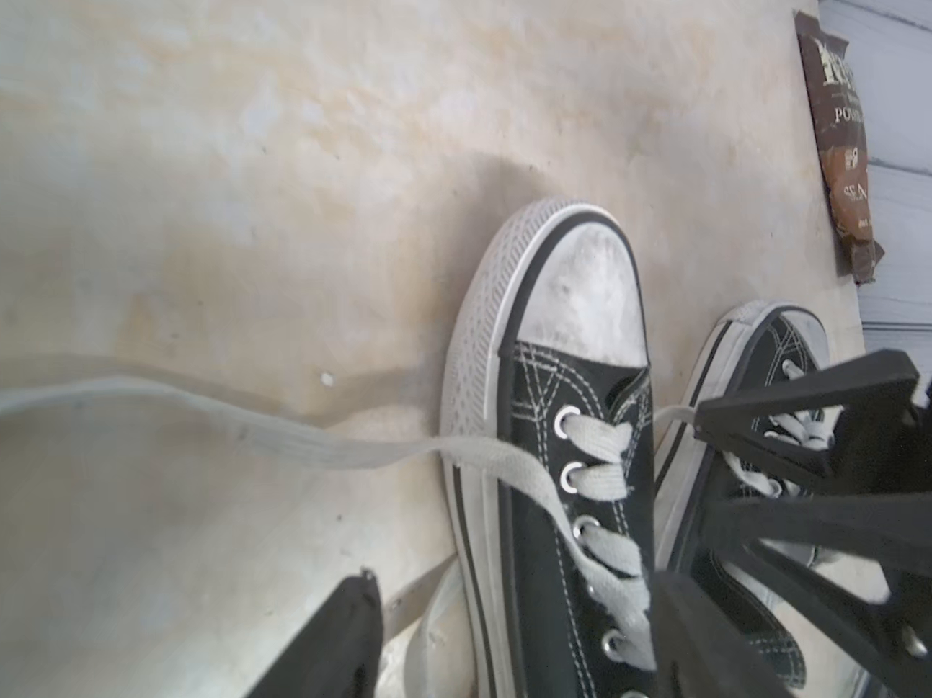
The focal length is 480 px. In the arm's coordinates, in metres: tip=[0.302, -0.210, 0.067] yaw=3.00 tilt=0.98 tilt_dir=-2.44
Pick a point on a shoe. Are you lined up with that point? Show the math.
Shoe: at (546, 383)
Where the gripper would land if it went straight down: (362, 539)
Error right in the image ≈ 0.036 m
Error up in the image ≈ 0.039 m
Image right, in the arm's axes = (cos(yaw), sin(yaw)) = (cos(3.00), sin(3.00)) = (-0.990, 0.141)
Image up, in the arm's axes = (-sin(yaw), cos(yaw)) = (-0.141, -0.990)
Move = error right × image right + error up × image up = 0.036 × (-0.990, 0.141) + 0.039 × (-0.141, -0.990) = (-0.041, -0.034) m
Target = tip + move = (0.302, -0.210) + (-0.041, -0.034) = (0.261, -0.244) m
Distance to move = √((-0.041)² + (-0.034)²) = 0.053 m
Lined up (within 0.02 m)? 0.053 ≥ 0.02, so no
